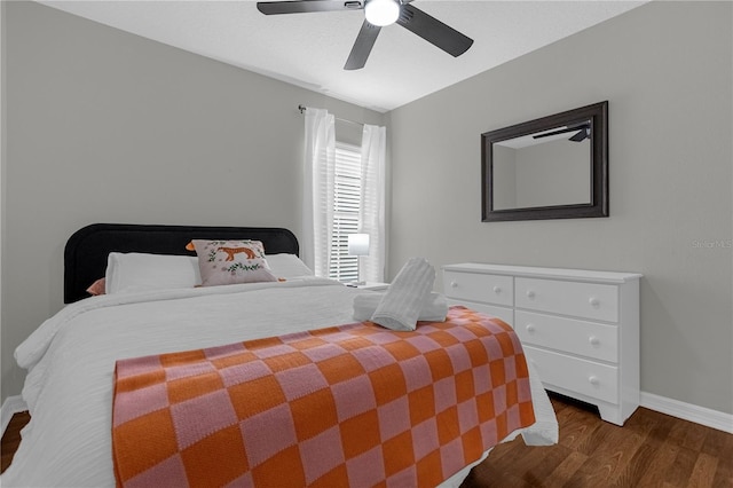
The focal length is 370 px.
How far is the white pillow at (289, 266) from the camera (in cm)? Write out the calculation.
Edge pixels: (266, 255), (313, 275)
Actual size ~ 40.8 cm
Apparent size = sqrt((313 - 266)**2 + (275 - 255)**2) = 51 px
Depth = focal length * actual size / apparent size = 370 * 40.8 / 51 = 296.0 cm
